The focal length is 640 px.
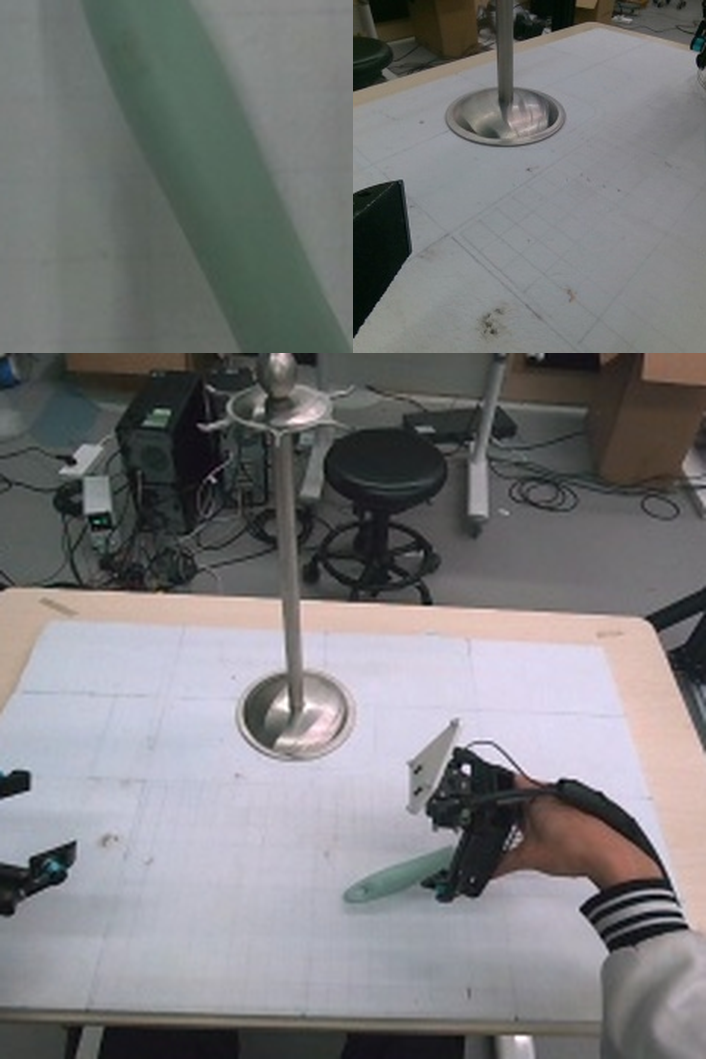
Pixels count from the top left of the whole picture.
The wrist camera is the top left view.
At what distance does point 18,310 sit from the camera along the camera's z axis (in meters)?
0.156

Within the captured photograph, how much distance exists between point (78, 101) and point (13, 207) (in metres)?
0.030

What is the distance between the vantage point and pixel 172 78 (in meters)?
0.135

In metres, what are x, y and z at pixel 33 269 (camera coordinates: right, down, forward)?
(-0.034, 0.022, 0.157)

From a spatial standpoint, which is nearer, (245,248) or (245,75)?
(245,248)

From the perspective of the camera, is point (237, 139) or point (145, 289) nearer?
point (237, 139)

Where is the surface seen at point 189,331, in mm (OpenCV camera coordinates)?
(3, 37, 155)

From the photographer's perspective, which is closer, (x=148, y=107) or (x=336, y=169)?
(x=148, y=107)

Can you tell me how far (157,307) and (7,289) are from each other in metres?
0.036

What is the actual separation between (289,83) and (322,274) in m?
0.048

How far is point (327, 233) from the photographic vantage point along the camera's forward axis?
15.5 cm

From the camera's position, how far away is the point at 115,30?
5.37 inches

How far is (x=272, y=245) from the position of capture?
0.131 metres

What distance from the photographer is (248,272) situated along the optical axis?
0.130m

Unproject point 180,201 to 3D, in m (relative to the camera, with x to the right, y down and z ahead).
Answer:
(0.001, 0.005, 0.134)

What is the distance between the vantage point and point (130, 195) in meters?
0.157

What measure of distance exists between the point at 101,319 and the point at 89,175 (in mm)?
35

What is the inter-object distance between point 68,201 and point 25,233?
0.013 metres

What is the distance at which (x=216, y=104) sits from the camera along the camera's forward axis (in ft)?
0.446

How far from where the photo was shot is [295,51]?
0.519 ft

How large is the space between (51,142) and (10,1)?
3.7 cm
